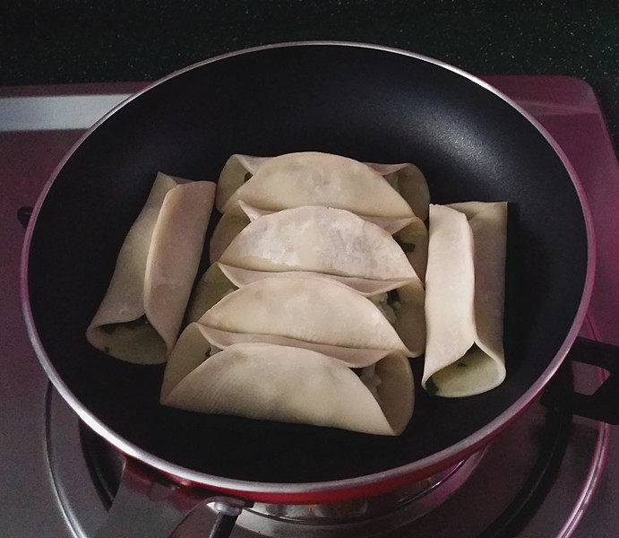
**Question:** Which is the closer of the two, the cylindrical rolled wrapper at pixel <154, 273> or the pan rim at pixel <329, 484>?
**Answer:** the pan rim

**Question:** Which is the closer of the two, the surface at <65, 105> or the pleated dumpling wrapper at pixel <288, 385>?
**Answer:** the pleated dumpling wrapper at pixel <288, 385>

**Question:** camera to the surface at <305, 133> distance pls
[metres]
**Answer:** approx. 0.517 metres

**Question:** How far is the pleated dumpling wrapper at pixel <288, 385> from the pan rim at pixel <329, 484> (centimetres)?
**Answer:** approx. 6.2 centimetres

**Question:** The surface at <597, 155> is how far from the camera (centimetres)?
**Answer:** approx. 54.3 centimetres

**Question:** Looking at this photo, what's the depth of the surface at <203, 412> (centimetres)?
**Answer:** approx. 42.6 centimetres

